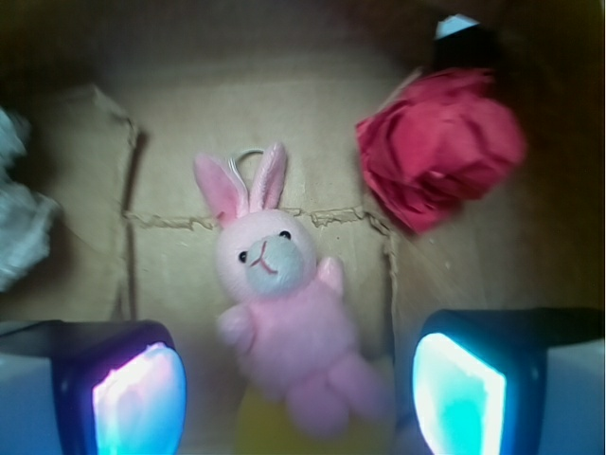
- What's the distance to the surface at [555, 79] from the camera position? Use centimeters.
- Roughly 9.6 centimeters.
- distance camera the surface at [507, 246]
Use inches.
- Maybe 5.5 inches.
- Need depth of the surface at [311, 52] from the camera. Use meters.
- 0.146 meters, roughly.
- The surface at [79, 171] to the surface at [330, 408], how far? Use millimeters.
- The distance is about 136 millimeters.
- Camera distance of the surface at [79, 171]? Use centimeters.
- Looks like 12.9 centimeters.
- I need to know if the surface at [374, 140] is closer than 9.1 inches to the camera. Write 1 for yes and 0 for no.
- 1
